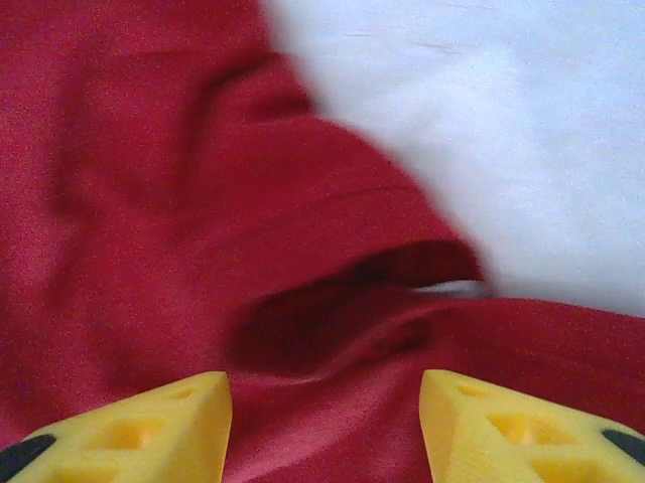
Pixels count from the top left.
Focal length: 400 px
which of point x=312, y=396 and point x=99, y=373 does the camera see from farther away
From the camera's viewpoint, the farther of point x=312, y=396 and point x=99, y=373 is point x=99, y=373.
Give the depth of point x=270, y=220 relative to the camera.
From the look of it, point x=270, y=220 is 15 cm from the camera.
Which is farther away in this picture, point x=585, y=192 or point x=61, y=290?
Of point x=585, y=192 and point x=61, y=290, the more distant from the viewpoint is point x=61, y=290.
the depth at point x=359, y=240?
Seen from the camera, point x=359, y=240 lies at a depth of 14 cm.
